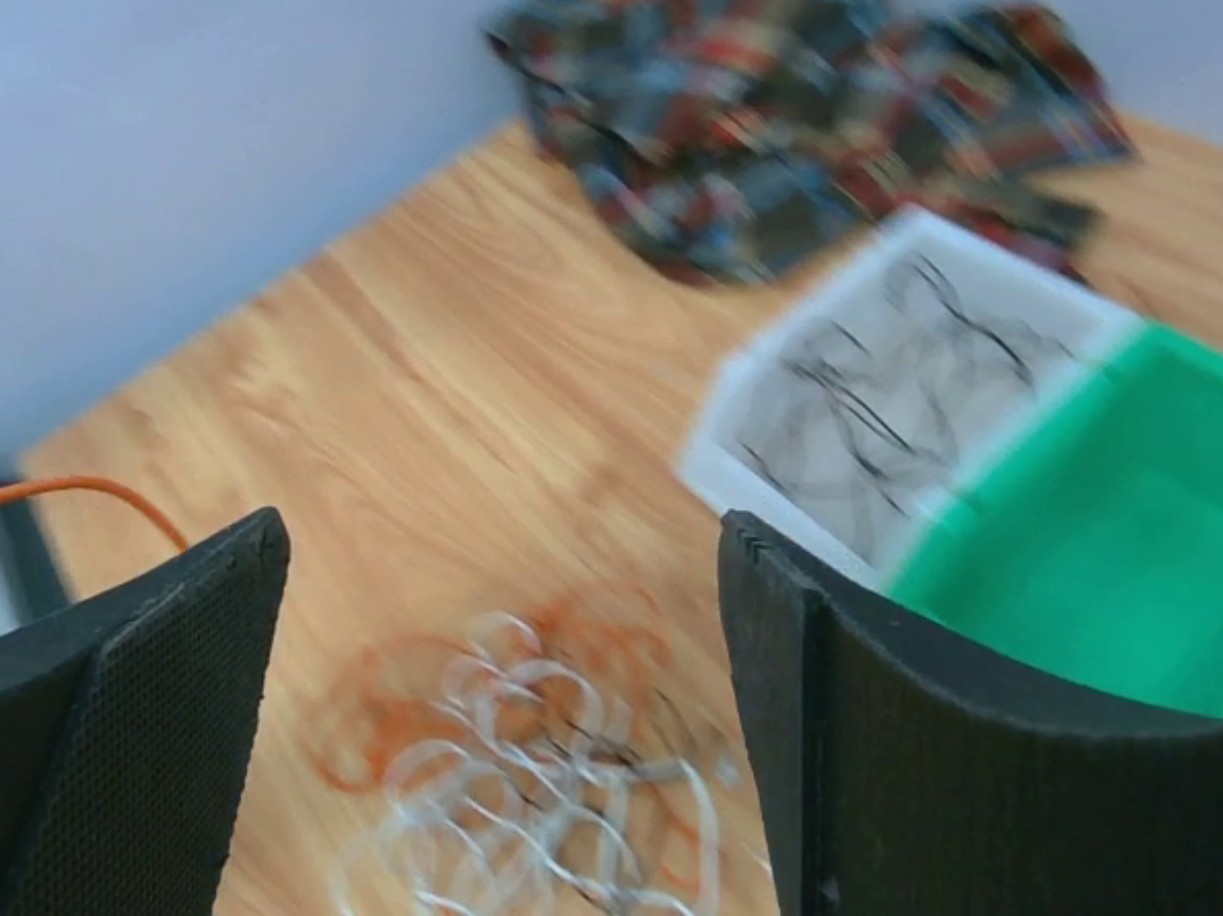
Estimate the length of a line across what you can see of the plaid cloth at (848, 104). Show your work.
Physical size: about 39.7 cm
Edge pixels: (528, 104), (1108, 104)
Apparent size = 1108 - 528 = 580 px
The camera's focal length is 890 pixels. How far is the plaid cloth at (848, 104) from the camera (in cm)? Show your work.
Distance from the camera = focal length * physical size / apparent size = 890 * 39.7 / 580 = 60.9 cm
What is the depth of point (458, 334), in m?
0.59
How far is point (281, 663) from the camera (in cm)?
47.9
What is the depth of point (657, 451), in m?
0.50
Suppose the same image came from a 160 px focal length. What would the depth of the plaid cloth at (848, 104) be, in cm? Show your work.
Distance from the camera = focal length * physical size / apparent size = 160 * 39.7 / 580 = 11.0 cm
